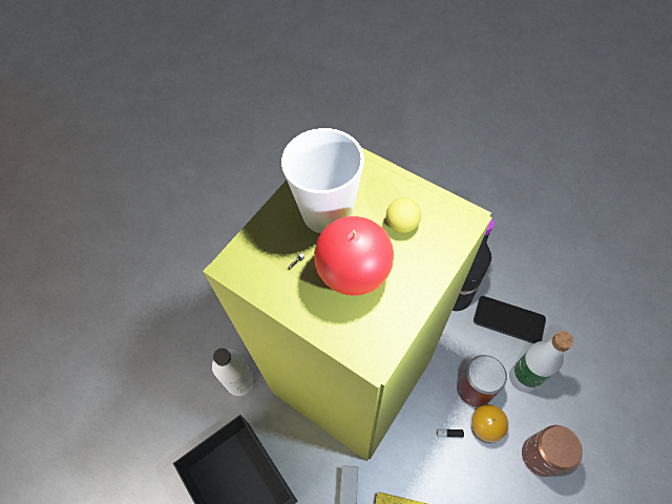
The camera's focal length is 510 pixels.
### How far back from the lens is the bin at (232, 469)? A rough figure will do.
0.97 metres

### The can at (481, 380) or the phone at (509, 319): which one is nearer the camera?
The can

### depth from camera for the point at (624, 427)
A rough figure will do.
0.99 metres

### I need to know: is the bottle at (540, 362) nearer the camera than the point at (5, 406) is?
Yep

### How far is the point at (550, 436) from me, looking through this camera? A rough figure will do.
0.88 metres

